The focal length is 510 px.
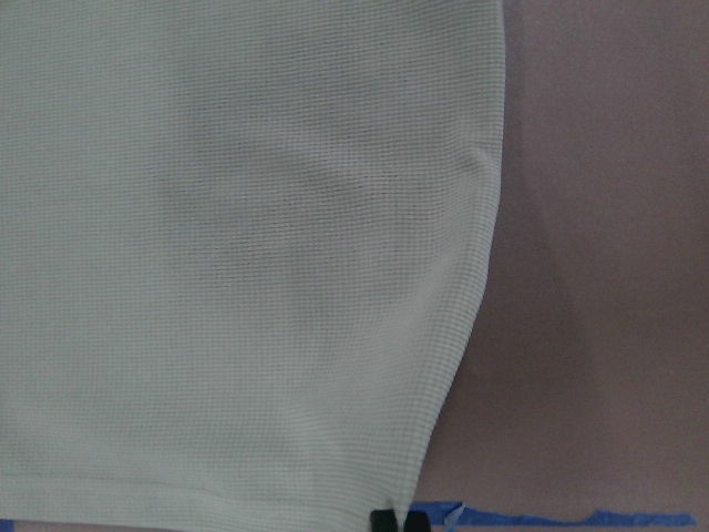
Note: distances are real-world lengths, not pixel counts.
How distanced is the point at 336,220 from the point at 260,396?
83 mm

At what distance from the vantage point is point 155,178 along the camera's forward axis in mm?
232

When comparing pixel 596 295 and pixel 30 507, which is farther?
pixel 30 507

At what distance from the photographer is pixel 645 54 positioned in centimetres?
20.3

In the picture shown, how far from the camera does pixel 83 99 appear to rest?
0.238 meters

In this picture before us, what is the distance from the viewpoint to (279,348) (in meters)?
0.221

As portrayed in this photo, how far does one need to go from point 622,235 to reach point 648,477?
0.095m

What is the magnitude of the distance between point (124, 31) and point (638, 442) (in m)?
0.283

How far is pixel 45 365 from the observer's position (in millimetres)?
240

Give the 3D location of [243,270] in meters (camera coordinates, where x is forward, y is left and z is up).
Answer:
(0.224, 0.049, -0.003)

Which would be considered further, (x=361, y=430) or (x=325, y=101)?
(x=325, y=101)

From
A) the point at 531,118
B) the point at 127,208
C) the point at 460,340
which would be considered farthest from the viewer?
the point at 127,208

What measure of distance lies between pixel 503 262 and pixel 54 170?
20.8cm

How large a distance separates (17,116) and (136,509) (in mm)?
191

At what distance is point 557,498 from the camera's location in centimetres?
20.5

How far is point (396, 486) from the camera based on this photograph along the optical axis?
6.43 inches

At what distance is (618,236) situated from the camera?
203 millimetres

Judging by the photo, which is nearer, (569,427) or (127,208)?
(569,427)

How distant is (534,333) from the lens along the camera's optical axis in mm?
208

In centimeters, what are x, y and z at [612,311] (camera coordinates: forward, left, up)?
(20.3, -10.2, -1.9)

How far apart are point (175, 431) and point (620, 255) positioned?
0.203 m

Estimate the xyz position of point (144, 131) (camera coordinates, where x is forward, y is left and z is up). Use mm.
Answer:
(233, 96, 60)

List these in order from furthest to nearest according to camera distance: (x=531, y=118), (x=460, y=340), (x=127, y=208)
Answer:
(x=127, y=208), (x=531, y=118), (x=460, y=340)
